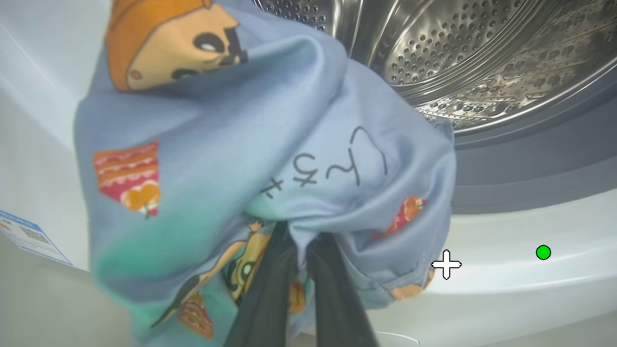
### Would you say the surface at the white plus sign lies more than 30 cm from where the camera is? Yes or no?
no

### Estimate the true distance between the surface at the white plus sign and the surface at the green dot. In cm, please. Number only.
6.1

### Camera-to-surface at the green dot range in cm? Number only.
15.2

